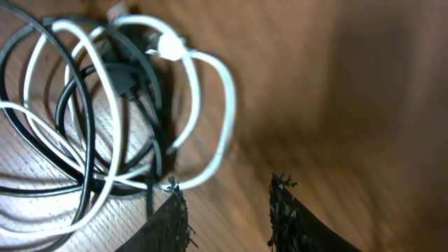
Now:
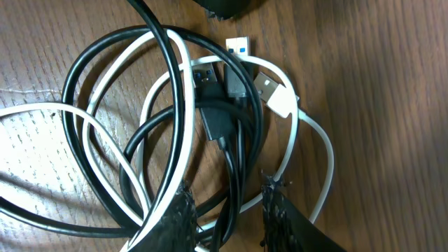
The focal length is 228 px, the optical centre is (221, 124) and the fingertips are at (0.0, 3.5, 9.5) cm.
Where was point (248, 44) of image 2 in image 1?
[125, 7]
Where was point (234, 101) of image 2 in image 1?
[128, 61]
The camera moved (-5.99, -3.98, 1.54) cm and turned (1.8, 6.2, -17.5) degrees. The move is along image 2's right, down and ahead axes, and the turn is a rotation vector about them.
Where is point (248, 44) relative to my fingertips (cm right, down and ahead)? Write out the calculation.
In image 1: (125, 7)
Lens distortion: small
Without the rotation = (125, 7) rotated by (-1.8, -6.2, 17.5) degrees = (138, -17)
Disparity in x = 138 - 248 = -110 px
Pixels from centre = 138 - 221 = -83 px
Depth = (focal length × move right - pixels from centre × move ahead) / disparity = (228 × (-5.99) - (-83) × 1.54) / (-110) = (-1365.72 - (-127.82)) / (-110) = -1237.9 / (-110) = 11.3 cm
Right of the camera = (x - centre x) × depth / focal length = (248 - 221) × 11.3 / 228 = 1.3 cm
Down from the camera = (y - centre y) × depth / focal length = (44 - 124) × 11.3 / 228 = -4.0 cm
Offset = (right, down, depth) - fingertips = (1.3, -4.0, 11.3) - (0.0, 3.5, 9.5) = (1.3, -7.5, 1.8) cm
Is that point where the fingertips would close? no
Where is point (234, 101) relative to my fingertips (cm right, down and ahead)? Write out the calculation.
In image 1: (128, 61)
Lens distortion: small
Without the rotation = (128, 61) rotated by (-1.8, -6.2, 17.5) degrees = (123, 36)
Disparity in x = 123 - 234 = -111 px
Pixels from centre = 123 - 221 = -98 px
Depth = (focal length × move right - pixels from centre × move ahead) / disparity = (228 × (-5.99) - (-98) × 1.54) / (-111) = (-1365.72 - (-150.92)) / (-111) = -1214.8 / (-111) = 10.9 cm
Right of the camera = (x - centre x) × depth / focal length = (234 - 221) × 10.9 / 228 = 0.6 cm
Down from the camera = (y - centre y) × depth / focal length = (101 - 124) × 10.9 / 228 = -1.1 cm
Offset = (right, down, depth) - fingertips = (0.6, -1.1, 10.9) - (0.0, 3.5, 9.5) = (0.6, -4.6, 1.4) cm
Is that point where the fingertips would close? no
